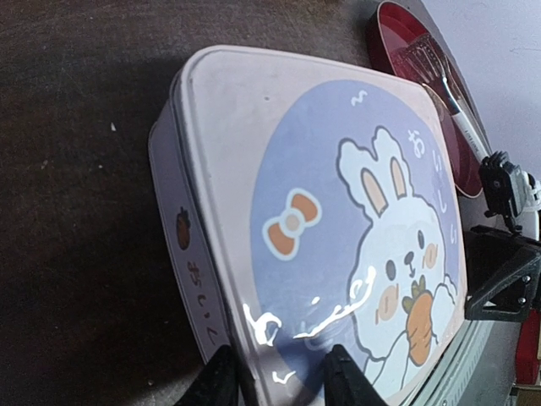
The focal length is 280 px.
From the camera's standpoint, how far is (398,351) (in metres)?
0.116

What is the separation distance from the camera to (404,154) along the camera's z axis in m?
0.134

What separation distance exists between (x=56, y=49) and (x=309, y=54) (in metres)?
0.188

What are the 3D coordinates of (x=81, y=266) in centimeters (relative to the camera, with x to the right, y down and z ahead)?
(-8.7, 2.5, 10.5)

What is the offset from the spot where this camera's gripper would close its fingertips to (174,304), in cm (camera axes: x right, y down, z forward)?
(-5.1, -0.8, 3.3)

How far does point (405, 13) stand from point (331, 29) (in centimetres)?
20.4

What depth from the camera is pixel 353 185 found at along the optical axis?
110 mm

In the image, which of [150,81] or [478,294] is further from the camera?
[478,294]

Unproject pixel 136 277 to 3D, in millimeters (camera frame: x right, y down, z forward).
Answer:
(-65, 31, 118)

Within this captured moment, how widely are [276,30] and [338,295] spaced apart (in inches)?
8.03

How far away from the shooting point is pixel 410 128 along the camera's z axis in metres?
0.143

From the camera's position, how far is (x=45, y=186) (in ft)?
0.327

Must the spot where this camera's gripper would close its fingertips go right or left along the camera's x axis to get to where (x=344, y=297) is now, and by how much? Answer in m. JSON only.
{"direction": "right", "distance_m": 0.024}

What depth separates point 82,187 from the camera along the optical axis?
11.0cm

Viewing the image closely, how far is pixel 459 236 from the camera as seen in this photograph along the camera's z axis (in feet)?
0.546

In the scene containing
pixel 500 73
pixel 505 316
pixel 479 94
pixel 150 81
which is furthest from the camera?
pixel 479 94

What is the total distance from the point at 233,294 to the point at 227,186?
0.032 meters

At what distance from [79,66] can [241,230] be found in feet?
0.426

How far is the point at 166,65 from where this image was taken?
142 millimetres

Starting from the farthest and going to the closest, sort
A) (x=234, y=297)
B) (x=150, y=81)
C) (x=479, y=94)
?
1. (x=479, y=94)
2. (x=150, y=81)
3. (x=234, y=297)

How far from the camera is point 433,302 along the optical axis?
13.7 centimetres

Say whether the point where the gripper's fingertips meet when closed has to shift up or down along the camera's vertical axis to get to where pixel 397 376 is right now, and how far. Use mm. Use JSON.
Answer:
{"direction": "down", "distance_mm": 29}

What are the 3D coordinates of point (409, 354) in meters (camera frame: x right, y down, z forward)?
(0.067, 0.073, 0.122)

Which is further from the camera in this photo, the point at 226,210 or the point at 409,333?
the point at 409,333

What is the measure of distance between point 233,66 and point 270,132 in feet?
0.090

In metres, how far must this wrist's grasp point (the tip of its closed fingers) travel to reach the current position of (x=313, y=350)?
0.013

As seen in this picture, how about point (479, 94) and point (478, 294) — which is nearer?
point (478, 294)
